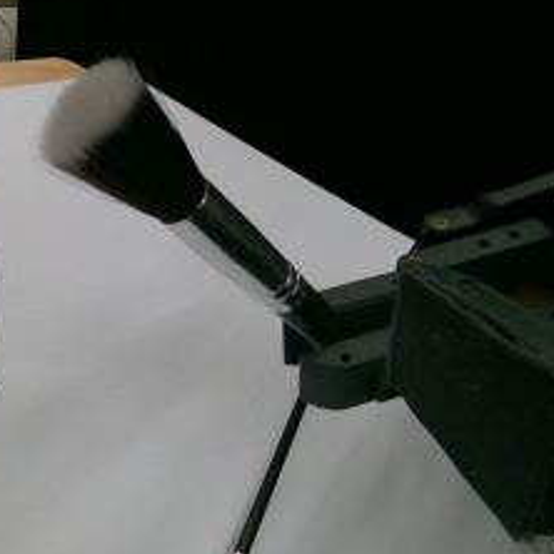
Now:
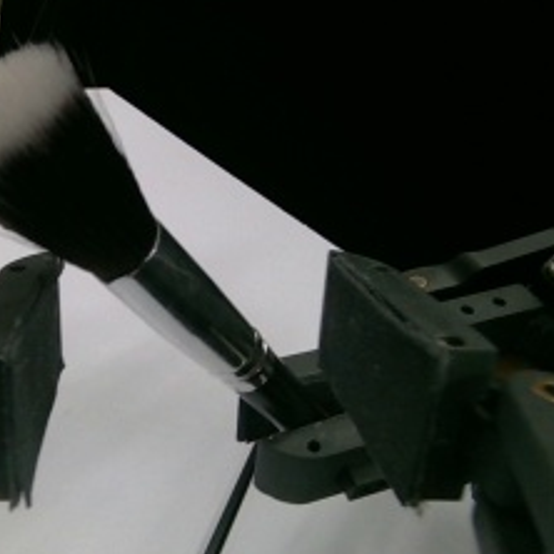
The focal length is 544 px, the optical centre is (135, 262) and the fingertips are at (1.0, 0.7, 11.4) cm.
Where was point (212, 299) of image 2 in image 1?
[252, 237]
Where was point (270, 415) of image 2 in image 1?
[308, 335]
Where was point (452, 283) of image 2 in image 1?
[472, 221]
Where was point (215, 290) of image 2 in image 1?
[254, 230]
